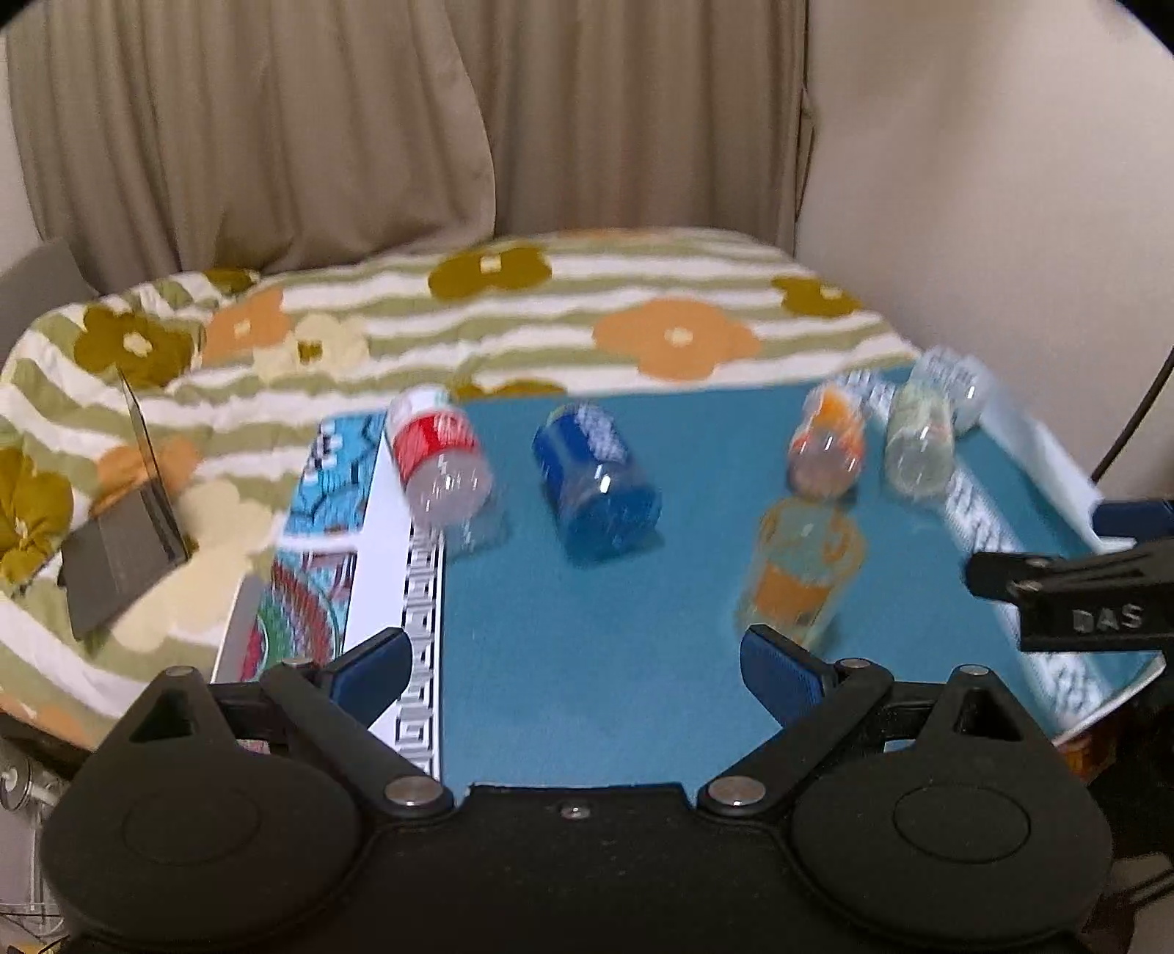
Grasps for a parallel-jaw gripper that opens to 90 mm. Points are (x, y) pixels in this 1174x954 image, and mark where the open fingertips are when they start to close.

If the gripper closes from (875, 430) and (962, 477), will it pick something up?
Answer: Yes

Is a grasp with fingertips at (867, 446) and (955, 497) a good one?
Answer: No

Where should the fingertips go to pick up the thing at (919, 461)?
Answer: [[872, 423], [955, 450]]

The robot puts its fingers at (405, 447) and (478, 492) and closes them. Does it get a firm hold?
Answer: No

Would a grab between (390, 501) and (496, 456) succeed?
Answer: Yes

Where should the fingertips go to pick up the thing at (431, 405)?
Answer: [[384, 482], [489, 443]]

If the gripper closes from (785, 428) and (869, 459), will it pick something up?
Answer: Yes

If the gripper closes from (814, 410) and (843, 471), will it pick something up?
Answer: No

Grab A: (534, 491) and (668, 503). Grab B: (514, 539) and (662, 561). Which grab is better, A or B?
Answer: A

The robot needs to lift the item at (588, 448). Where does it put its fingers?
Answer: [[528, 514], [648, 467]]

